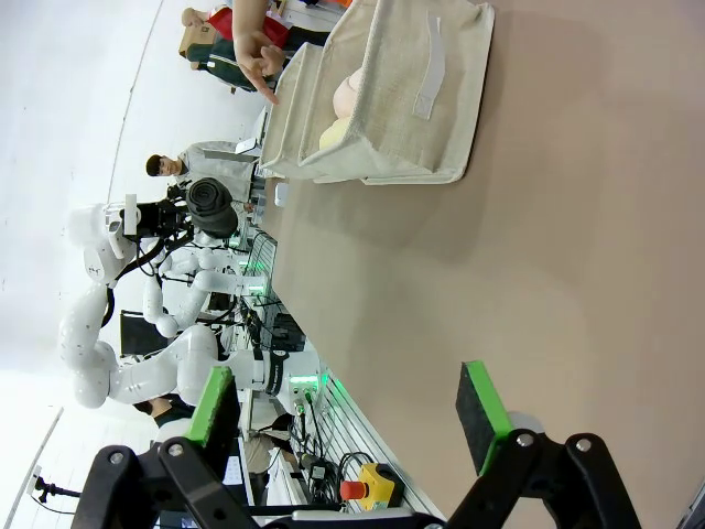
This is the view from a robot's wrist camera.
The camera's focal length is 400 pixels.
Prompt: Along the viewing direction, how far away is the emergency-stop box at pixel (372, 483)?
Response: 0.650 m

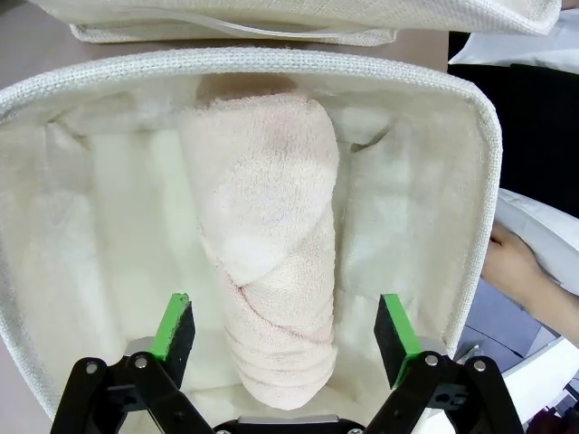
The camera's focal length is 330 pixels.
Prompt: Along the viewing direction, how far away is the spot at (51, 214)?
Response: 0.149 m

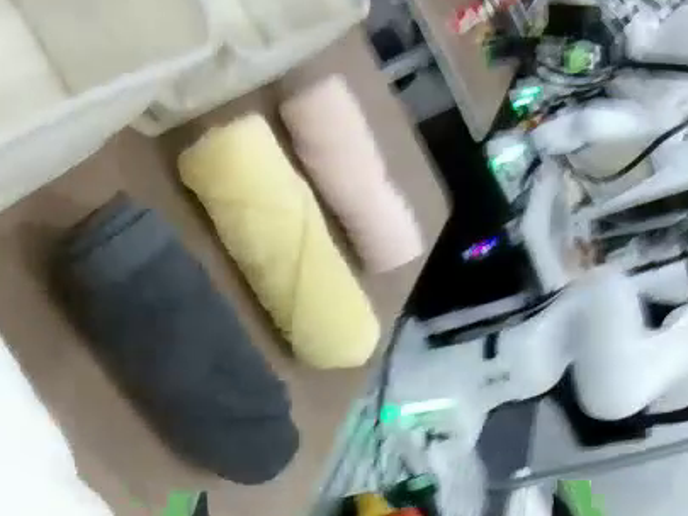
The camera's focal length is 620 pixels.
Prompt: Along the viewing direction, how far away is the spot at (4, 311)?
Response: 0.322 m

